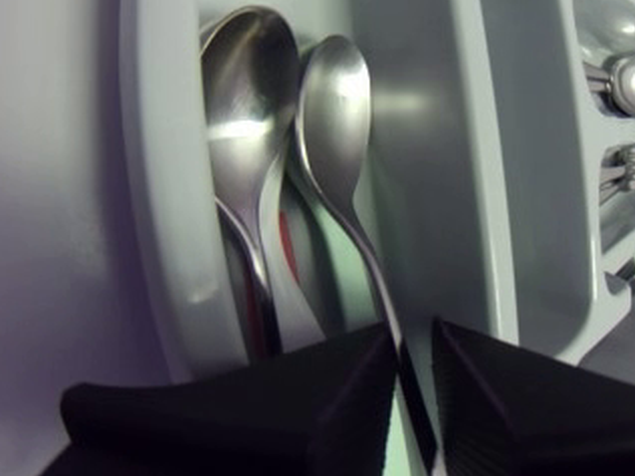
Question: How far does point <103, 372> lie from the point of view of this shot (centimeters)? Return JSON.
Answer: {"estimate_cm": 8.7}

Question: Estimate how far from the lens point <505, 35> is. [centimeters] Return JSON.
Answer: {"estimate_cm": 12.2}

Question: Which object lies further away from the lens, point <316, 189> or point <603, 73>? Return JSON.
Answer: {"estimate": "point <603, 73>"}

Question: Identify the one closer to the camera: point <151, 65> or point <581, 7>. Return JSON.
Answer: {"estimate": "point <151, 65>"}

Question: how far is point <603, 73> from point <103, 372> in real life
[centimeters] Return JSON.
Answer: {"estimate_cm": 28.5}

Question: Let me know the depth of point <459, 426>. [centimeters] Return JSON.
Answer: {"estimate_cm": 7.3}

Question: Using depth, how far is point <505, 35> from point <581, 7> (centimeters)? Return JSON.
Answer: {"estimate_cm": 7.8}

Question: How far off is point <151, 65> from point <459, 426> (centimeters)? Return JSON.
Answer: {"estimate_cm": 7.7}

